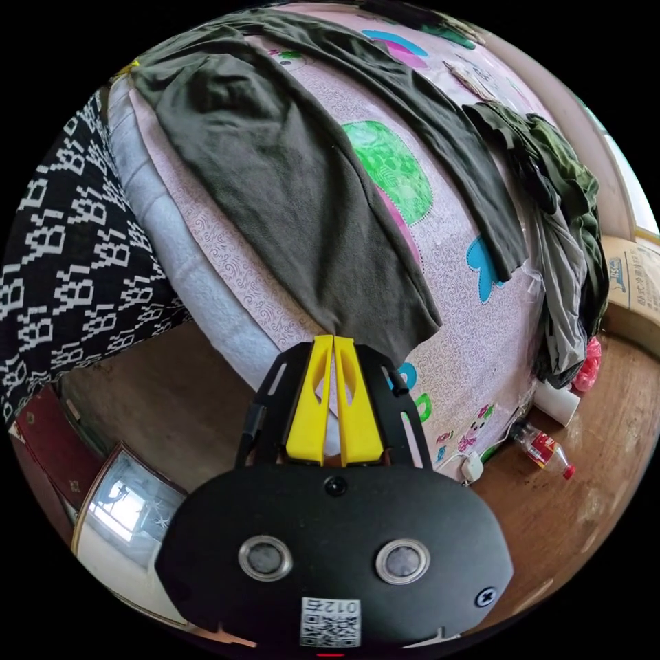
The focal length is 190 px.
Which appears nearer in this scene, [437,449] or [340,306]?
[340,306]

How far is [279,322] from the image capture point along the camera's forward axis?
0.191 metres

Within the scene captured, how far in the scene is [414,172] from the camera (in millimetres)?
175

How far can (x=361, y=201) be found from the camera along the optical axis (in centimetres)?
16.3

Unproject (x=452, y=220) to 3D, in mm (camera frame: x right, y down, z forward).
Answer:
(159, -152, 199)

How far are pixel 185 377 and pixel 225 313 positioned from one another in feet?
3.252

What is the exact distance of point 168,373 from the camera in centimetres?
82.1

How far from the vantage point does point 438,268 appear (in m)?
0.212

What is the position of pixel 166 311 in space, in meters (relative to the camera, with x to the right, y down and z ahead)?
(-0.207, -0.030, 0.187)

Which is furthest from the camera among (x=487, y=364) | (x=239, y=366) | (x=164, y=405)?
(x=164, y=405)

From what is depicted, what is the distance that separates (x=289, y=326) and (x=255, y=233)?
0.097 metres

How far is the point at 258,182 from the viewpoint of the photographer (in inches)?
5.49

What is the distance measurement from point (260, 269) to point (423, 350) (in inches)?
8.52

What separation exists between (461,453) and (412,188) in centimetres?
53.5

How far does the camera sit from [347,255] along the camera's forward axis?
0.181 metres

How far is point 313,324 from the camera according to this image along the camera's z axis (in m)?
0.199

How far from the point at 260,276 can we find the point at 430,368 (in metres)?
0.240

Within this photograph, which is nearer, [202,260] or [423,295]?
[202,260]

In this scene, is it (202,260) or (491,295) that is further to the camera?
(491,295)

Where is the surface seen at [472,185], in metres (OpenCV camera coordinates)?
(0.203, -0.216, 0.183)

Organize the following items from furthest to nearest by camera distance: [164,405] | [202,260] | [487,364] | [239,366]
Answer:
[164,405] > [487,364] > [239,366] > [202,260]

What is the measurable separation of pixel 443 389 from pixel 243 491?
0.300 meters

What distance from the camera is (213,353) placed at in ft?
2.852
